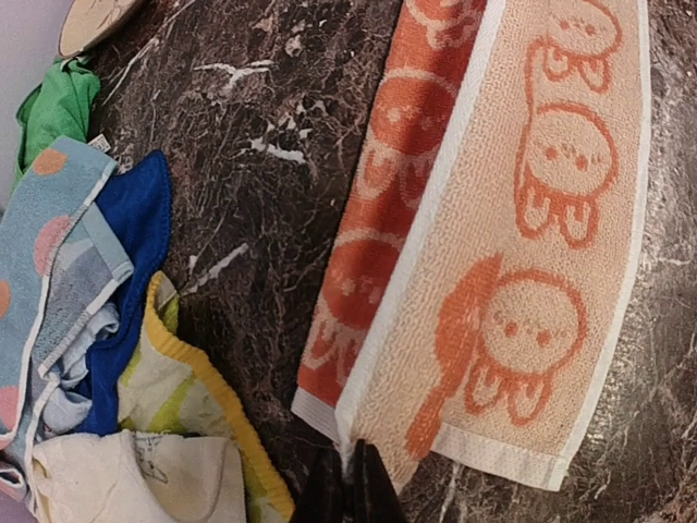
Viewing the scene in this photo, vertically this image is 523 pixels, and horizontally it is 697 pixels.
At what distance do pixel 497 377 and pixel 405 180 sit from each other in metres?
0.10

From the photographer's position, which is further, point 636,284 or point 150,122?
point 150,122

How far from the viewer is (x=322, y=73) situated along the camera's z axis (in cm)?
18.9

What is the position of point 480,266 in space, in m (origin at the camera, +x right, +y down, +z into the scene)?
(0.050, 0.001, 0.125)

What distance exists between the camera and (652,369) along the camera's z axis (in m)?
0.12

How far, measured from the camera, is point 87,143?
0.25 m

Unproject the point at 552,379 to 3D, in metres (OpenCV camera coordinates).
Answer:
(0.089, 0.049, 0.133)

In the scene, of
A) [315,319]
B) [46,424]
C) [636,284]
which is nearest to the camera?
[636,284]

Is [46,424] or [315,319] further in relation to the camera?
[46,424]

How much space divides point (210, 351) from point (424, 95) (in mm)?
178

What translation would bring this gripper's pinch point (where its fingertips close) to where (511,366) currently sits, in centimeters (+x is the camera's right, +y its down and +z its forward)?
(6.9, -1.1, 4.7)

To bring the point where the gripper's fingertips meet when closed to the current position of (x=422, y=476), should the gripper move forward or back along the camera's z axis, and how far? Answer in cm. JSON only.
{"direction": "forward", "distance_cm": 6.0}

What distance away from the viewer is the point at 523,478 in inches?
5.29

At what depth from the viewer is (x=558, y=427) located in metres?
0.13

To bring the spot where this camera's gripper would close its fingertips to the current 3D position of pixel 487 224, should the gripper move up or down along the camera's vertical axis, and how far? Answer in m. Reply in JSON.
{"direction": "up", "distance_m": 0.067}

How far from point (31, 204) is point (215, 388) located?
20.7 centimetres

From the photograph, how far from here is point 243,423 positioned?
0.610 feet

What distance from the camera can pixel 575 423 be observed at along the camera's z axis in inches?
5.07

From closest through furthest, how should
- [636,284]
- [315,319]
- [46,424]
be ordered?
[636,284]
[315,319]
[46,424]

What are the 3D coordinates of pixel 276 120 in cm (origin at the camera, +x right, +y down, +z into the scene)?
(-3.5, -8.0, 19.8)

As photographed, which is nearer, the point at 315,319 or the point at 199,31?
the point at 315,319

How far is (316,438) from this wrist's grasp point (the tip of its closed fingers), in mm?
89

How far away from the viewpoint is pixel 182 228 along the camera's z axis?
0.22 meters

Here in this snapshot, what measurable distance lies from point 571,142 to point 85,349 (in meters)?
0.31

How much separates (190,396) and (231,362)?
1.37 inches

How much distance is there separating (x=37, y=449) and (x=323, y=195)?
0.920ft

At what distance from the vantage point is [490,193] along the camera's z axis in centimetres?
12.1
